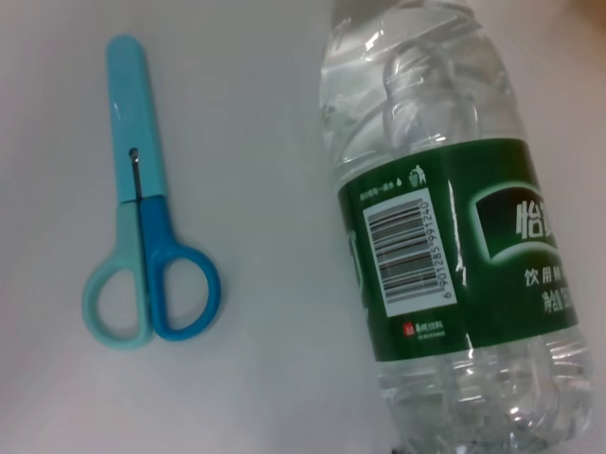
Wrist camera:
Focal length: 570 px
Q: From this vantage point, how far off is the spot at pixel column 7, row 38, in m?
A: 0.241 m
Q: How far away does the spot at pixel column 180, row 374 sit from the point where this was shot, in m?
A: 0.209 m
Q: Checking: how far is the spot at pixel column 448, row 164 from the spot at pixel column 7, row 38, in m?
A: 0.194 m
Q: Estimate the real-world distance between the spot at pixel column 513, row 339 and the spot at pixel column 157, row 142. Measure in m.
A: 0.147 m
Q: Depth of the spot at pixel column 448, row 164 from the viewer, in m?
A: 0.156 m
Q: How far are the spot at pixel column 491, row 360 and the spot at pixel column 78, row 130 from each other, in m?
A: 0.177 m
